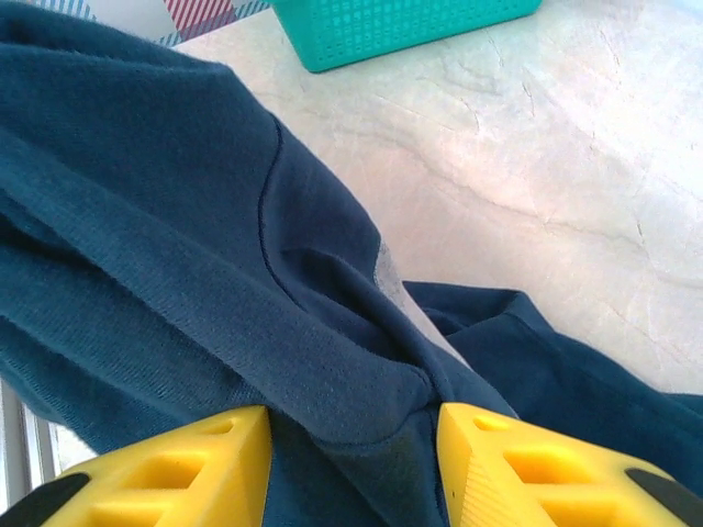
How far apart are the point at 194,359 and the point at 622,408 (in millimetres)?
239

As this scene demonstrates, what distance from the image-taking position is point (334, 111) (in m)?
0.444

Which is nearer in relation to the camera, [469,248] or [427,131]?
[469,248]

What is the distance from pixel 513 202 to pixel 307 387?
317mm

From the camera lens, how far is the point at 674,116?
0.382 m

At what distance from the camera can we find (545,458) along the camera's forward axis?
7.1cm

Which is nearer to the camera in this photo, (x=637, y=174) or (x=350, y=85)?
(x=637, y=174)

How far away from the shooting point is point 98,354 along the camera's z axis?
0.254 feet

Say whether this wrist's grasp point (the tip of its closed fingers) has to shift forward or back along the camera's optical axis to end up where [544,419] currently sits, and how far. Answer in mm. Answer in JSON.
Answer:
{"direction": "forward", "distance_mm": 155}

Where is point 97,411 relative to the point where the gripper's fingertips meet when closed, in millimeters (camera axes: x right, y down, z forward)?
(-59, -2, 5)

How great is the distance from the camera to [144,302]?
0.258 ft

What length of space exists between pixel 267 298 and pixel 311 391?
0.020m

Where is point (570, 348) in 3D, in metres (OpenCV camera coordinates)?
(0.135, 0.050, 0.258)

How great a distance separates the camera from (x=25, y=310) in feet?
0.239

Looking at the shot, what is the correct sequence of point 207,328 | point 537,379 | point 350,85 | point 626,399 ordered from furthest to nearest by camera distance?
point 350,85 → point 537,379 → point 626,399 → point 207,328

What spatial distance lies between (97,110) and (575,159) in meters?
0.386

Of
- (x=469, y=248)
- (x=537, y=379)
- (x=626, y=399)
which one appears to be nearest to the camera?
(x=626, y=399)

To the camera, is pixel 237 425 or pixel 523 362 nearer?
pixel 237 425

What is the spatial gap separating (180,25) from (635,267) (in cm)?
62.2

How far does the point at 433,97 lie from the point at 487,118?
0.200 ft

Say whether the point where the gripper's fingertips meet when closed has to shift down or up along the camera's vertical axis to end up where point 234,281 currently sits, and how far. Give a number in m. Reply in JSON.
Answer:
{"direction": "up", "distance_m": 0.032}

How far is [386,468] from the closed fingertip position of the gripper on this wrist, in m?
0.013

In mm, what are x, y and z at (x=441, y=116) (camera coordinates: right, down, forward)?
(92, -145, 420)

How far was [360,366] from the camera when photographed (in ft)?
0.296

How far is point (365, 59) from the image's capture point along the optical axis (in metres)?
0.483

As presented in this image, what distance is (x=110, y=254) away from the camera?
70 millimetres

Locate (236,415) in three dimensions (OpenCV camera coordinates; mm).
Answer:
(-22, 30, 85)
